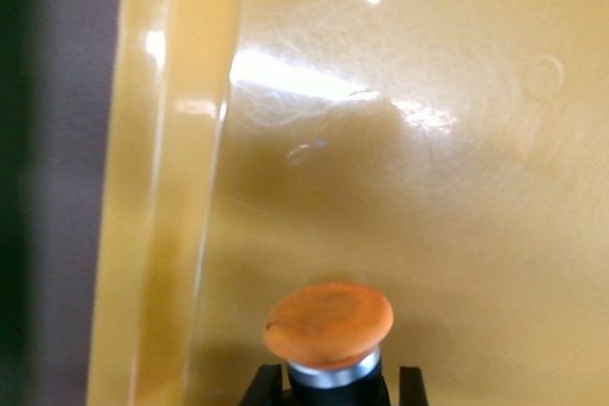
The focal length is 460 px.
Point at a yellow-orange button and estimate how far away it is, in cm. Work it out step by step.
Location: (324, 326)
Endpoints: (265, 325), (391, 325)
Size in the image = 391 − 265 = 126 px
True size ≈ 3.7 cm
Depth = focal length × true size / size in the image = 460 × 3.7 / 126 = 13.5 cm
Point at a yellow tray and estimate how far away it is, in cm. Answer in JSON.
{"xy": [496, 131], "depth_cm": 16.8}
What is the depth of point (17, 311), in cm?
16.6
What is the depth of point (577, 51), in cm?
16.4
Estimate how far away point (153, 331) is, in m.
0.154
